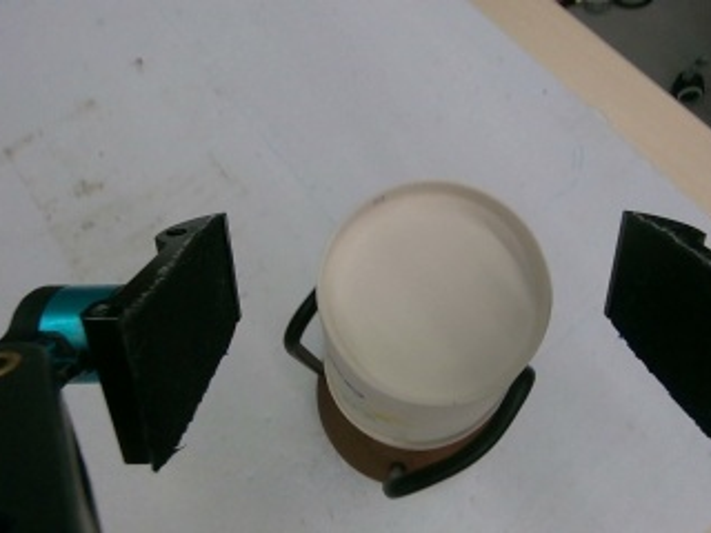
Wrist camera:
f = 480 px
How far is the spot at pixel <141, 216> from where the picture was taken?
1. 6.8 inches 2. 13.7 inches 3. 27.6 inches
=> 2
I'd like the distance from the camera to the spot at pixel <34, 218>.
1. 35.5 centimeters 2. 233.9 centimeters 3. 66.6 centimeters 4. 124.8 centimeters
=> 1
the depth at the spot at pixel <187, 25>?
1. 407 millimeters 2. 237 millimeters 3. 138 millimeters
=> 1
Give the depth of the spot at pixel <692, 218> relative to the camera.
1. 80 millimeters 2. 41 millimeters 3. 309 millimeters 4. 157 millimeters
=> 3
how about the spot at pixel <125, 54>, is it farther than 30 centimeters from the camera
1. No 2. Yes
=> 2
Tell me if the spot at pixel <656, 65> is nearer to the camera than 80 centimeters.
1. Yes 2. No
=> 2
